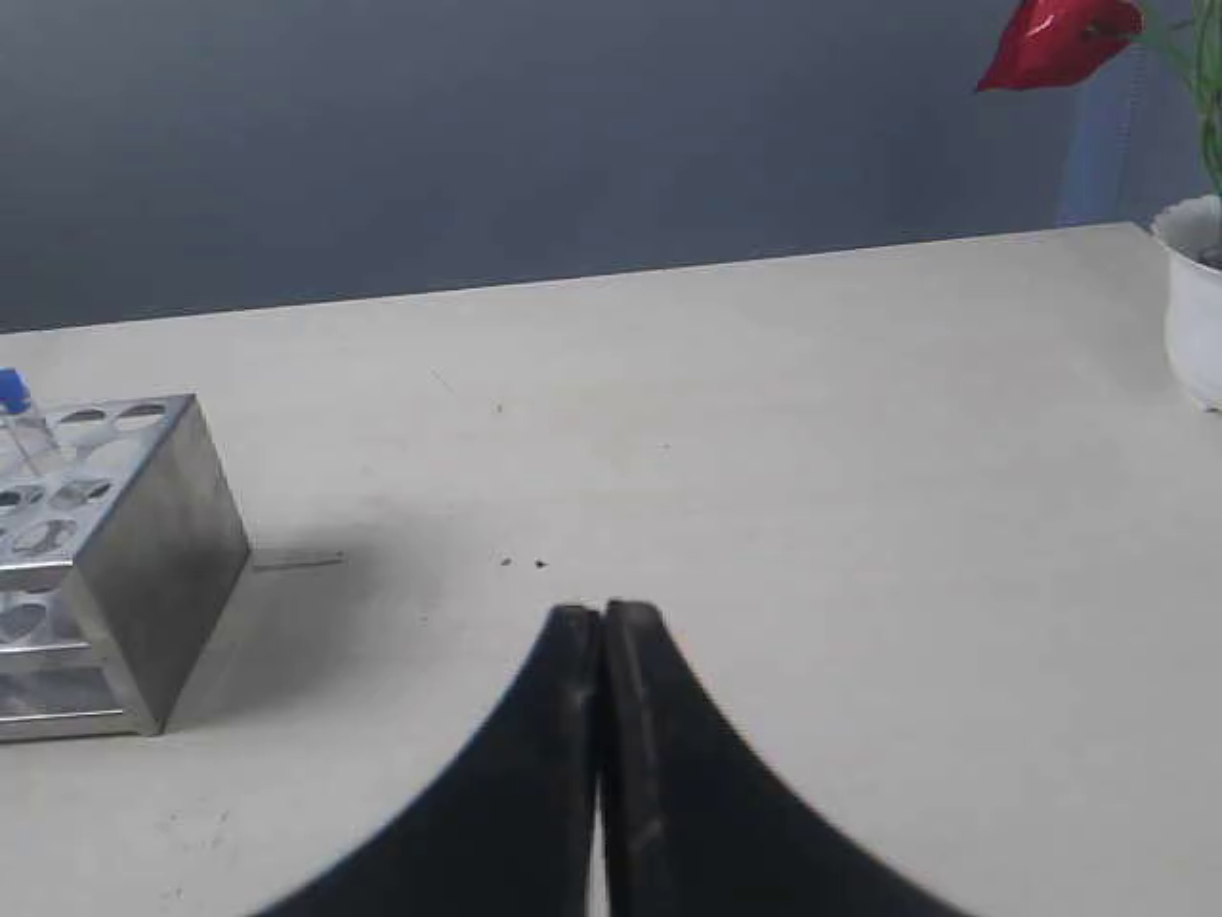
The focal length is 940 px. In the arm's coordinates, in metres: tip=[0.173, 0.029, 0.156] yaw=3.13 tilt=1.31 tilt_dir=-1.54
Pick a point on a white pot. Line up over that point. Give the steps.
White pot: at (1198, 295)
Going straight down, the gripper lands: below the image
Offset right in the image ≈ 0.267 m
Offset up in the image ≈ 0.325 m
Image right, in the arm's axes = (cos(yaw), sin(yaw)) = (cos(3.13), sin(3.13)) = (-1.000, 0.012)
Image up, in the arm's axes = (-sin(yaw), cos(yaw)) = (-0.012, -1.000)
Move = offset right × image right + offset up × image up = 0.267 × (-1.000, 0.012) + 0.325 × (-0.012, -1.000) = (-0.271, -0.322) m
New position = tip + move = (0.173, 0.029) + (-0.271, -0.322) = (-0.098, -0.293) m
Length of the move = √((-0.271)² + (-0.322)²) = 0.421 m
Already lined up (within 0.02 m)? 0.421 ≥ 0.02, so no
